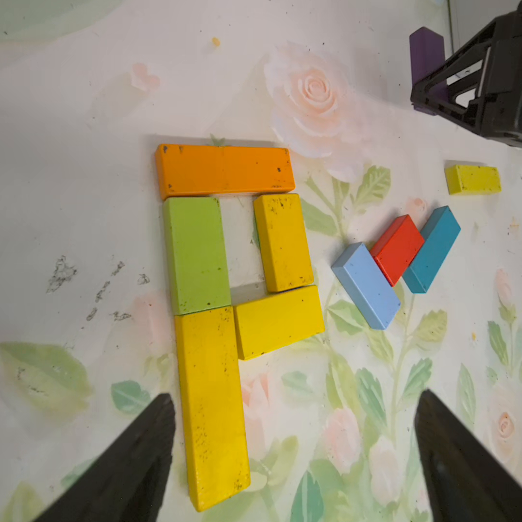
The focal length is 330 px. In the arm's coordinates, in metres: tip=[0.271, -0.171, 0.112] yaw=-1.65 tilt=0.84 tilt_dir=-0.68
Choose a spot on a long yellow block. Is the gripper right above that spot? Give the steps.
Long yellow block: pixel (212, 405)
Spot straight below the gripper: (204, 361)
Error right in the image ≈ 0.006 m
Error up in the image ≈ -0.021 m
Image right, in the arm's axes = (cos(yaw), sin(yaw)) = (cos(-1.65), sin(-1.65)) = (-0.079, -0.997)
Image up, in the arm's axes = (-sin(yaw), cos(yaw)) = (0.997, -0.079)
Move = error right × image right + error up × image up = 0.006 × (-0.079, -0.997) + (-0.021) × (0.997, -0.079) = (-0.021, -0.004) m
Target = tip + move = (0.271, -0.171) + (-0.021, -0.004) = (0.250, -0.175) m
Length of the move = √((-0.021)² + (-0.004)²) = 0.021 m
Lined up (within 0.02 m)? 0.021 ≥ 0.02, so no
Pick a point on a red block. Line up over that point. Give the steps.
Red block: pixel (397, 248)
Spot straight below the gripper: (204, 361)
Error right in the image ≈ 0.159 m
Error up in the image ≈ 0.069 m
Image right, in the arm's axes = (cos(yaw), sin(yaw)) = (cos(-1.65), sin(-1.65)) = (-0.079, -0.997)
Image up, in the arm's axes = (-sin(yaw), cos(yaw)) = (0.997, -0.079)
Move = error right × image right + error up × image up = 0.159 × (-0.079, -0.997) + 0.069 × (0.997, -0.079) = (0.056, -0.164) m
Target = tip + move = (0.271, -0.171) + (0.056, -0.164) = (0.327, -0.335) m
Length of the move = √(0.056² + (-0.164)²) = 0.173 m
Lined up already (within 0.02 m)? 0.173 ≥ 0.02, so no
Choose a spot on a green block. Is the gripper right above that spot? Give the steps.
Green block: pixel (196, 255)
Spot straight below the gripper: (204, 361)
Error right in the image ≈ -0.006 m
Error up in the image ≈ 0.054 m
Image right, in the arm's axes = (cos(yaw), sin(yaw)) = (cos(-1.65), sin(-1.65)) = (-0.079, -0.997)
Image up, in the arm's axes = (-sin(yaw), cos(yaw)) = (0.997, -0.079)
Move = error right × image right + error up × image up = -0.006 × (-0.079, -0.997) + 0.054 × (0.997, -0.079) = (0.054, 0.002) m
Target = tip + move = (0.271, -0.171) + (0.054, 0.002) = (0.325, -0.169) m
Length of the move = √(0.054² + 0.002²) = 0.054 m
Lined up (within 0.02 m)? 0.054 ≥ 0.02, so no
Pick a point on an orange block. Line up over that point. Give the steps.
Orange block: pixel (225, 170)
Spot straight below the gripper: (204, 361)
Error right in the image ≈ 0.008 m
Error up in the image ≈ 0.104 m
Image right, in the arm's axes = (cos(yaw), sin(yaw)) = (cos(-1.65), sin(-1.65)) = (-0.079, -0.997)
Image up, in the arm's axes = (-sin(yaw), cos(yaw)) = (0.997, -0.079)
Move = error right × image right + error up × image up = 0.008 × (-0.079, -0.997) + 0.104 × (0.997, -0.079) = (0.103, -0.016) m
Target = tip + move = (0.271, -0.171) + (0.103, -0.016) = (0.374, -0.187) m
Length of the move = √(0.103² + (-0.016)²) = 0.104 m
Lined up already (within 0.02 m)? 0.104 ≥ 0.02, so no
